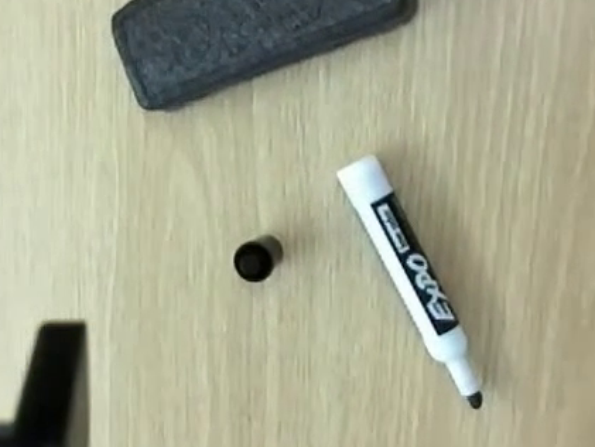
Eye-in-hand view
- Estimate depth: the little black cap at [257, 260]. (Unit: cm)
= 46.2
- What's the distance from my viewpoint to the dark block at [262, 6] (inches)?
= 17.5
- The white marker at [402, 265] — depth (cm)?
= 45.4
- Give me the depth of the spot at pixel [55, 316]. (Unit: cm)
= 52.3
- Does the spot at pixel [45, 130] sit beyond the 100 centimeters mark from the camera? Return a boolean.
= false
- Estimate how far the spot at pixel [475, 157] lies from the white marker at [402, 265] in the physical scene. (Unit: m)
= 0.055
